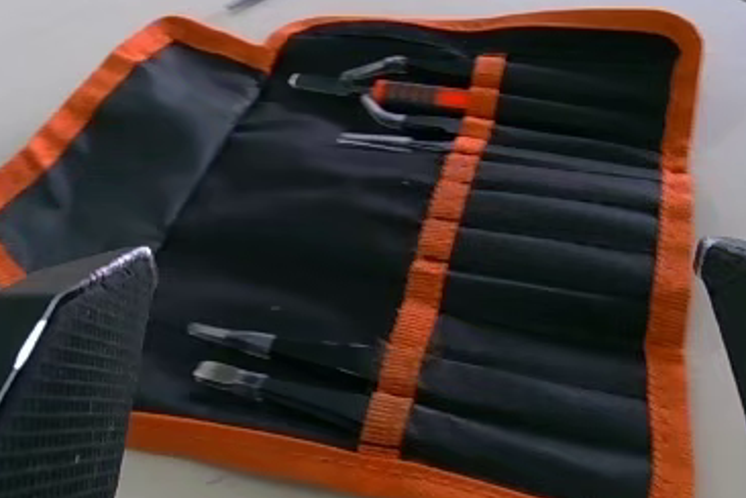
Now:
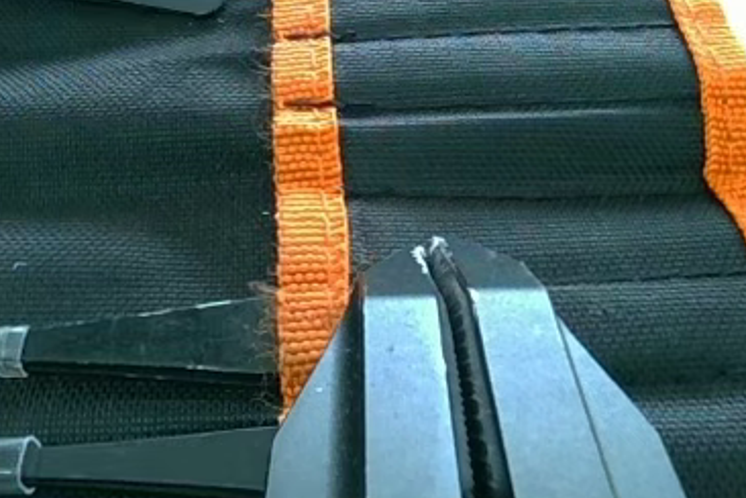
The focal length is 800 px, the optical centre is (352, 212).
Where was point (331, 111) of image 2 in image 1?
[444, 265]
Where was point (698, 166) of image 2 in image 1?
[641, 336]
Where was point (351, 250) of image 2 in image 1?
[431, 335]
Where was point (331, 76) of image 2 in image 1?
[450, 245]
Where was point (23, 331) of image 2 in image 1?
[272, 337]
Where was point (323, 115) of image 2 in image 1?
[439, 266]
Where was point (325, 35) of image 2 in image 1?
[455, 221]
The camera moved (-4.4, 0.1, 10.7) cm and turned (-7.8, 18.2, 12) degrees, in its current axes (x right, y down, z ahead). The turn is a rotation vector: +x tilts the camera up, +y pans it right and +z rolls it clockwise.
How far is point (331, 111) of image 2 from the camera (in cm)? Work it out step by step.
Same point in image 1: (444, 265)
Lens distortion: small
With the camera's turn undone = (444, 265) rotated by (7.8, -18.2, -12) degrees = (186, 162)
Parallax in x = 186 − 331 = -145 px
Pixels from centre = 186 − 352 = -166 px
Depth = (focal length × move right − pixels from centre × move ahead) / parallax = (800 × (-4.4) − (-166) × 10.7) / (-145) = (-3520 − (-1776.2)) / (-145) = -1743.8 / (-145) = 12.0 cm
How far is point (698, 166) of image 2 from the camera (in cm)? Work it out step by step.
Same point in image 1: (641, 336)
Lens distortion: small
With the camera's turn undone = (641, 336) rotated by (7.8, -18.2, -12) degrees = (382, 189)
Parallax in x = 382 − 698 = -316 px
Pixels from centre = 382 − 352 = 30 px
Depth = (focal length × move right − pixels from centre × move ahead) / parallax = (800 × (-4.4) − 30 × 10.7) / (-316) = (-3520 − 321) / (-316) = -3841 / (-316) = 12.2 cm
